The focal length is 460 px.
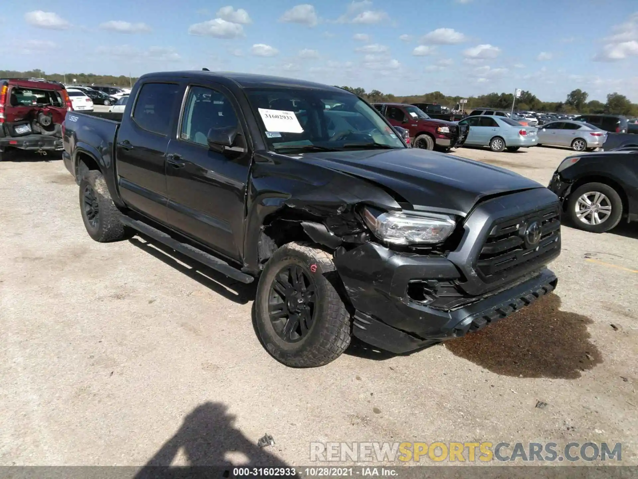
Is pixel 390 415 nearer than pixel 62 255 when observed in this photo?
Yes

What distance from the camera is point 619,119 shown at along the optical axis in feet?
72.5

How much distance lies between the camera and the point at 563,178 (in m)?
7.28

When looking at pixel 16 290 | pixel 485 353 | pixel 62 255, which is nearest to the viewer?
pixel 485 353

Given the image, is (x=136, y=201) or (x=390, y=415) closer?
(x=390, y=415)

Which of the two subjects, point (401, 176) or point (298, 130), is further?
point (298, 130)

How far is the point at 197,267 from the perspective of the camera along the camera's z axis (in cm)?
502

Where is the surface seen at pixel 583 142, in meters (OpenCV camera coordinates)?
(12.48, -4.57, 21.58)

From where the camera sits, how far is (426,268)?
2508mm

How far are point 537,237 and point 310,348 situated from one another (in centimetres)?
166

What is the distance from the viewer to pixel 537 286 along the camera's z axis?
315 cm

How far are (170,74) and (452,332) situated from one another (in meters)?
3.59

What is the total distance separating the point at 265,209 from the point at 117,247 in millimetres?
3210

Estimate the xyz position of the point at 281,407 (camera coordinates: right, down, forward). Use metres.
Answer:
(-0.23, 1.04, 2.83)

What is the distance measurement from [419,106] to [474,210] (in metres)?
22.0

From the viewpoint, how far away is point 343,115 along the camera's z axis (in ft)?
13.7

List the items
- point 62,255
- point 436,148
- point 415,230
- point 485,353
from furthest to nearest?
1. point 436,148
2. point 62,255
3. point 485,353
4. point 415,230

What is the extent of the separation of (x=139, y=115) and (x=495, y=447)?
435 cm

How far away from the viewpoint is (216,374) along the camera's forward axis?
3.14 meters

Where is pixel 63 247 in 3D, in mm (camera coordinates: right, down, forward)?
(-3087, 94, 5520)

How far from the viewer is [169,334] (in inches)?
143

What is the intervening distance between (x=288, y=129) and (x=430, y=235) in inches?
62.1

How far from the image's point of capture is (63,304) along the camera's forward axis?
4.07m
